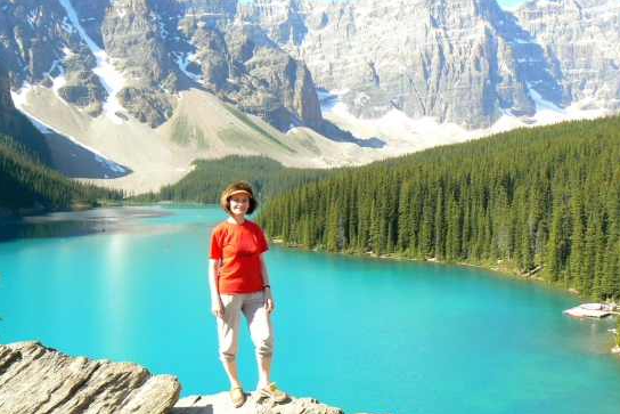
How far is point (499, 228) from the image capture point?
250 feet

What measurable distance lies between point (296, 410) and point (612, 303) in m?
48.9

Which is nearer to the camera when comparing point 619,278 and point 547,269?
point 619,278

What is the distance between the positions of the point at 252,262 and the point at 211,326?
114ft

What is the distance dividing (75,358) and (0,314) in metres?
40.6

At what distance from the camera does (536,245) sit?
238 ft

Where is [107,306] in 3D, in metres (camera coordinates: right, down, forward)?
(-16.01, 7.85, 51.29)

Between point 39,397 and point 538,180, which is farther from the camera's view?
point 538,180

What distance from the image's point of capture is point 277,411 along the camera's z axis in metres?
9.64

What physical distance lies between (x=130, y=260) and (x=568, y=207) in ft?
166

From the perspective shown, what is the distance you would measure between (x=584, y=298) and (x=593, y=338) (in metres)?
15.8

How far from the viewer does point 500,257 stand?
75.7 meters

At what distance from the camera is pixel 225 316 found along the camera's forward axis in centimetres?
1061

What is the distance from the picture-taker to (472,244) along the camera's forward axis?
260ft

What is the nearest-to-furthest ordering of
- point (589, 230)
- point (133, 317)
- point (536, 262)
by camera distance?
point (133, 317)
point (589, 230)
point (536, 262)

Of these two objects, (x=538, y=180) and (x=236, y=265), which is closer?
(x=236, y=265)

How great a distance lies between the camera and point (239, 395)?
10016 millimetres

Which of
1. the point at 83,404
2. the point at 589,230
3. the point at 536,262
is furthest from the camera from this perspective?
the point at 536,262

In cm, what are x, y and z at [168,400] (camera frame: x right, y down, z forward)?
(-215, 294, 981)

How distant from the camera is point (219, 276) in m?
10.8

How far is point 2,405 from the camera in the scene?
1020 cm

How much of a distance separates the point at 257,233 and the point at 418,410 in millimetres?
20812

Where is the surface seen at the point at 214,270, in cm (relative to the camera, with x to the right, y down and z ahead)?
(-158, 106, 1070)
